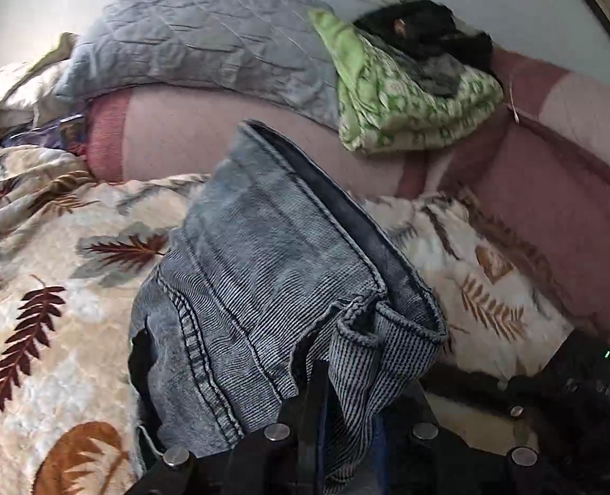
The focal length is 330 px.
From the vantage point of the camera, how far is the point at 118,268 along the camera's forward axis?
1.128 feet

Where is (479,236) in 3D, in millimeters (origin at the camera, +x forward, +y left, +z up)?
(714, -424, 36)

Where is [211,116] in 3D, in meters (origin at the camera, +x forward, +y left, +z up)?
(0.582, 0.187, 0.259)

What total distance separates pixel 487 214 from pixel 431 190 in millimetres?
181

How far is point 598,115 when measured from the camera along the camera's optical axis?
1.476 ft

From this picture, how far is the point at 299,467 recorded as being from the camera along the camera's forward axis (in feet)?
0.21

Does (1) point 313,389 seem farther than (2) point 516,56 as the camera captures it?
No

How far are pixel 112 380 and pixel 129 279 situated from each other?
0.436ft

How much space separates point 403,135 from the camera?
63.9 centimetres

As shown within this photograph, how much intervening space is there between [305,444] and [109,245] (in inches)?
15.87

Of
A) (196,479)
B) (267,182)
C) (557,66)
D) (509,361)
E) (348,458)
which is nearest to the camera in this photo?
(196,479)

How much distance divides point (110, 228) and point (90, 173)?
0.24 metres

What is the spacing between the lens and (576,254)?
21.21 inches

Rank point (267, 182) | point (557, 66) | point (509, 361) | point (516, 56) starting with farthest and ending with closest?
point (516, 56), point (557, 66), point (509, 361), point (267, 182)

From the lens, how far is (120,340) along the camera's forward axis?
264 millimetres

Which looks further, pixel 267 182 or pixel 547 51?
pixel 547 51

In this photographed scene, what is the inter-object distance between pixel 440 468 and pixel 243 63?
63.9 centimetres

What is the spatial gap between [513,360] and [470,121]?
61.0cm

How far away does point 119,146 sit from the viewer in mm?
534

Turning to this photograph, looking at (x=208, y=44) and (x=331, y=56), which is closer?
(x=208, y=44)

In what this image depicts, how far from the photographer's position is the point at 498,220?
682 mm

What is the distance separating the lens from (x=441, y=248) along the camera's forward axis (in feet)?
1.89

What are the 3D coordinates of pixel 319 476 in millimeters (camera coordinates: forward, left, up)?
(64, -2, -55)
